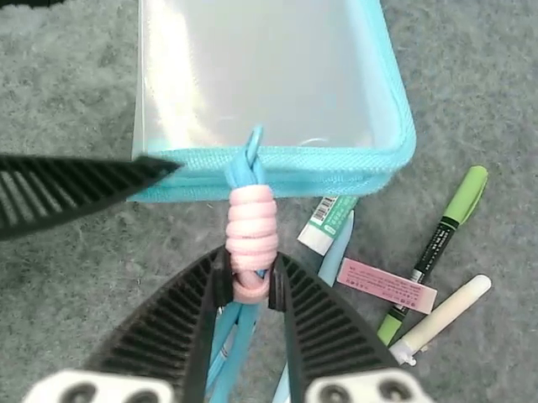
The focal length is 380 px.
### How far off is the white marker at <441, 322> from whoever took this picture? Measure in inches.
9.8in

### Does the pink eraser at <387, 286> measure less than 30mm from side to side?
Yes

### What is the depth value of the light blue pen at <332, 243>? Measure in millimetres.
238mm

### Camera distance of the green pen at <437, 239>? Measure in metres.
0.250m

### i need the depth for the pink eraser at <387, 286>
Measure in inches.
9.2in

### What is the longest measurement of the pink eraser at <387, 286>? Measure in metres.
0.059m

